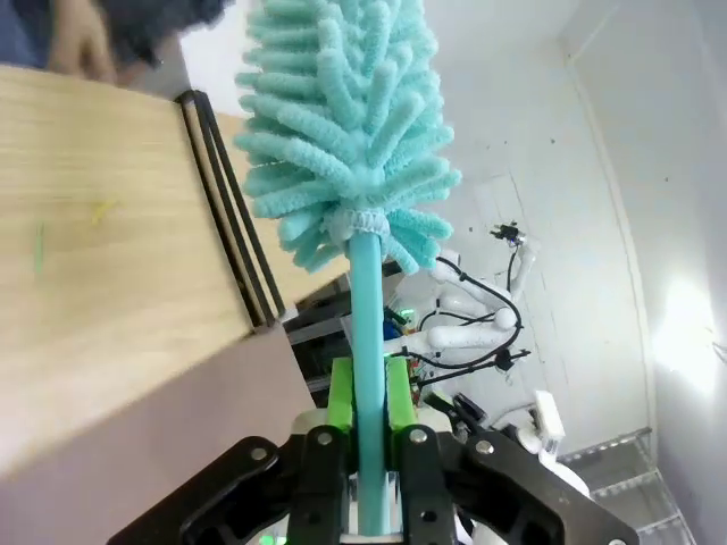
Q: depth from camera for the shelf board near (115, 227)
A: 20.7 centimetres
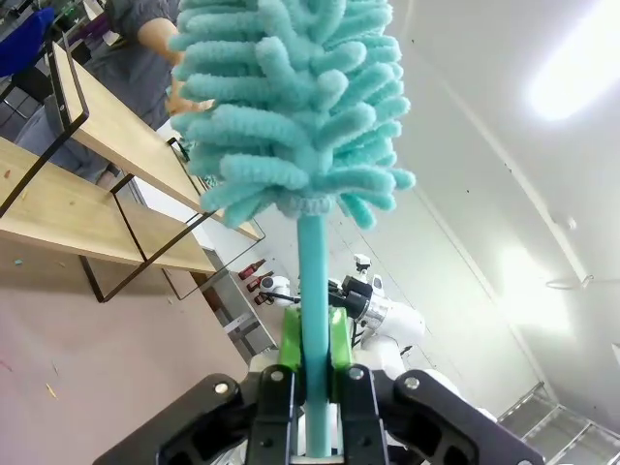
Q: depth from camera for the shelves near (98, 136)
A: 35.9 centimetres
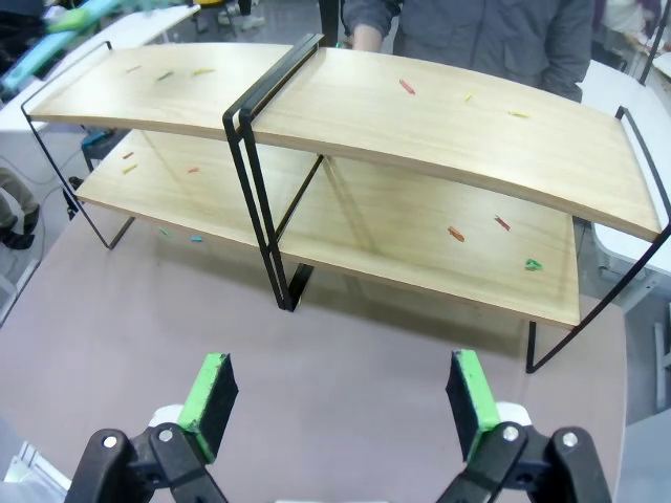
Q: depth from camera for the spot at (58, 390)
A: 51.4 centimetres
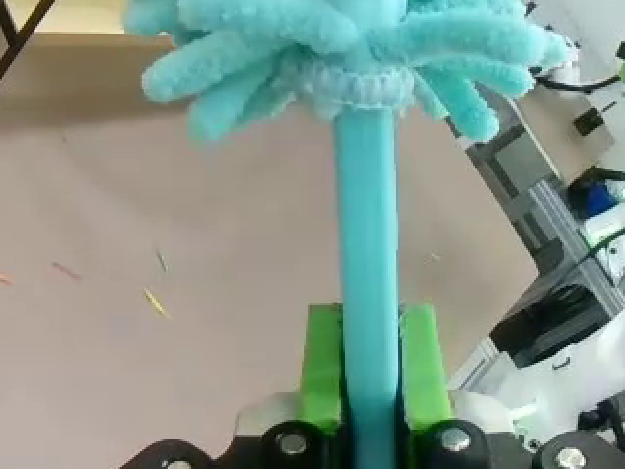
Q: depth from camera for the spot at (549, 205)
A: 214.0 centimetres
